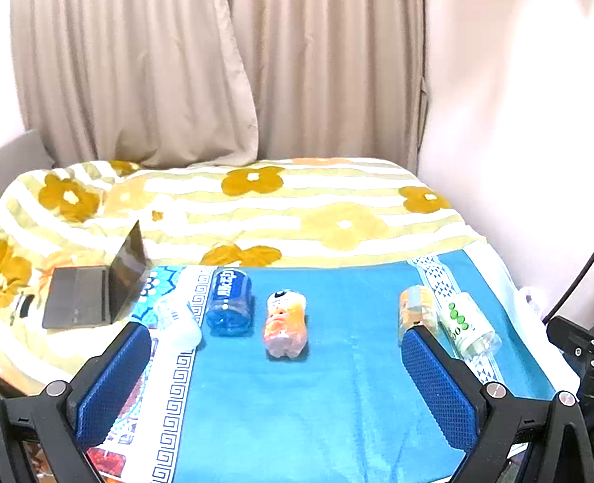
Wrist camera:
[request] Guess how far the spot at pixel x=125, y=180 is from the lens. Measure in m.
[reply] 1.235 m
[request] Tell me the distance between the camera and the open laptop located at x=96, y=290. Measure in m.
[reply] 0.724 m
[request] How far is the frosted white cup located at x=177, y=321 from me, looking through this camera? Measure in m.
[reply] 0.365 m
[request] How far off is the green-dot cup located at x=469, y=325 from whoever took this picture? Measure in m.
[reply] 0.363 m
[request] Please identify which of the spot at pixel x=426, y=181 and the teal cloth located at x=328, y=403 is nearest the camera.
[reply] The teal cloth located at x=328, y=403
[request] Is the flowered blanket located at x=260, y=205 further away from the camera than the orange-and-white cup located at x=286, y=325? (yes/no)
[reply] Yes
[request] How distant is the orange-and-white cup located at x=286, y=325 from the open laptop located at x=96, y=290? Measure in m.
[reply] 0.673 m
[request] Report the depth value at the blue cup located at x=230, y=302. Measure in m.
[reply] 0.399 m
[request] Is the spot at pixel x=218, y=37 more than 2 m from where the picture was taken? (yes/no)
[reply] No
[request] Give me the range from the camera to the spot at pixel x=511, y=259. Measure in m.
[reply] 0.889 m
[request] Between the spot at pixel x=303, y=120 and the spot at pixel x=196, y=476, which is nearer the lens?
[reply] The spot at pixel x=196, y=476
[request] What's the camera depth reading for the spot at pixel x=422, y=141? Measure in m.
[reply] 1.440 m
